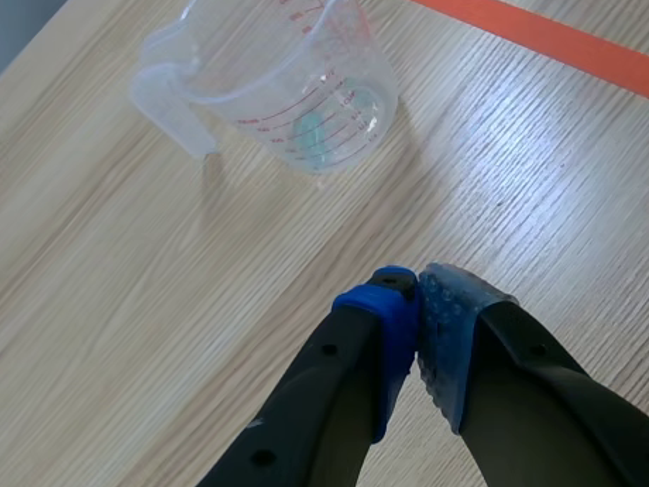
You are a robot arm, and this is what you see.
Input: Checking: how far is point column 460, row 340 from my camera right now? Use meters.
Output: 0.102 m
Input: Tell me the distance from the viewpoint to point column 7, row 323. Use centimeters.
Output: 37.7 cm
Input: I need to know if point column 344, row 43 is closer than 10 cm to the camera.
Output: no
